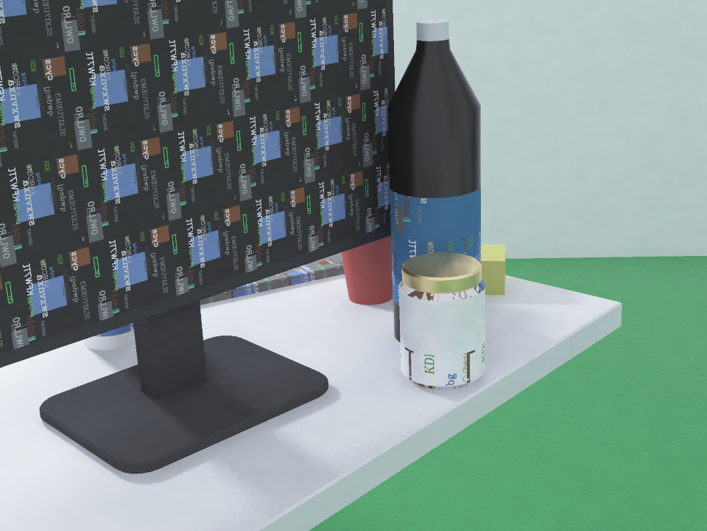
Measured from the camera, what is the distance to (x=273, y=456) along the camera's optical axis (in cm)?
86.8

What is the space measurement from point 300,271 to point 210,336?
0.181 m

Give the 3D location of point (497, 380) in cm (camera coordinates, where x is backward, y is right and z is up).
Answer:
(-98.7, 13.2, -10.5)

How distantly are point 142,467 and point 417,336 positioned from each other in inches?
10.48

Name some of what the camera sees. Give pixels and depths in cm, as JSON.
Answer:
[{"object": "bottle", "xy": [433, 157], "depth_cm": 98.6}]

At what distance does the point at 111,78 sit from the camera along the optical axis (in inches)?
33.06

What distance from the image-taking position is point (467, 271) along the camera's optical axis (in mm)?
946

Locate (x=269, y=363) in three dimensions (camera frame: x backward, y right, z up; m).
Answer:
(-1.013, -0.080, -0.093)

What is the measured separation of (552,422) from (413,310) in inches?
76.55

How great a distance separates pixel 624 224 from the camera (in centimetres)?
393.8

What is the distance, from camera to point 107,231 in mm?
868

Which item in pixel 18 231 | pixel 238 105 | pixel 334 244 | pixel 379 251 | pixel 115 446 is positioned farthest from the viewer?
pixel 379 251

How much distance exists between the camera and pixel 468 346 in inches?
37.62

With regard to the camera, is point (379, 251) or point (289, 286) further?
point (289, 286)

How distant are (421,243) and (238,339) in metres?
0.210

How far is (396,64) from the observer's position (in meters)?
3.799

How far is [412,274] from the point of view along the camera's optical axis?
3.103 ft

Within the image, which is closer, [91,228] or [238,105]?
[91,228]
